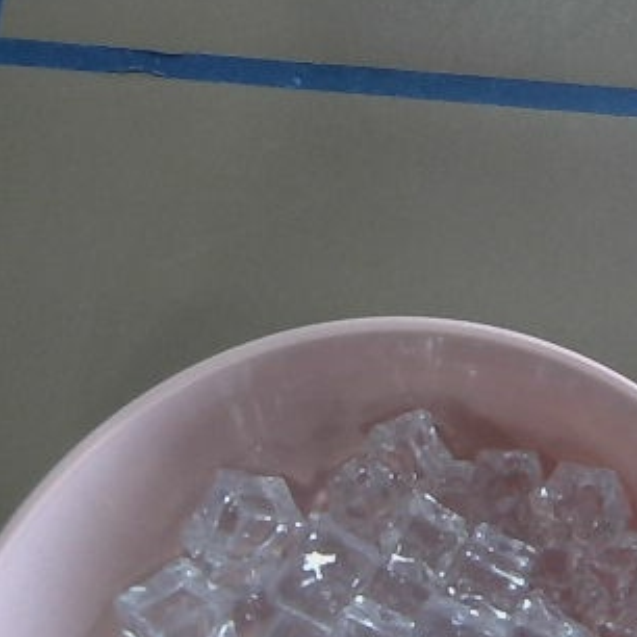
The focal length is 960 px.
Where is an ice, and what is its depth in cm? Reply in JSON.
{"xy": [242, 527], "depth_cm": 27.0}
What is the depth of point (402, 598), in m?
0.26
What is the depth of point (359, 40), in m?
0.34
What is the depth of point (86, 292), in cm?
32.2
